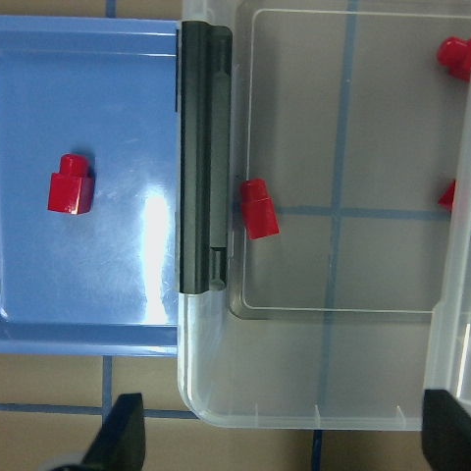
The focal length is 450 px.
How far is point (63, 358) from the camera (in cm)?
49.5
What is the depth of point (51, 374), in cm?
49.8
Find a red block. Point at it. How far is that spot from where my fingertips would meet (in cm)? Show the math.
Where the fingertips would meet: pixel (280, 400), depth ≈ 16.0 cm
Red block: pixel (71, 191), depth ≈ 43.9 cm
Ahead = object depth − fingertip depth = 43.9 − 16.0 = 27.9 cm
Right of the fingertips ≈ -18.0 cm
Down from the fingertips ≈ -10.1 cm
Distance = √(ahead² + right² + down²) = √(27.9² + (-18.0)² + (-10.1)²) = 34.7 cm
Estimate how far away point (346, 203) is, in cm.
47.0
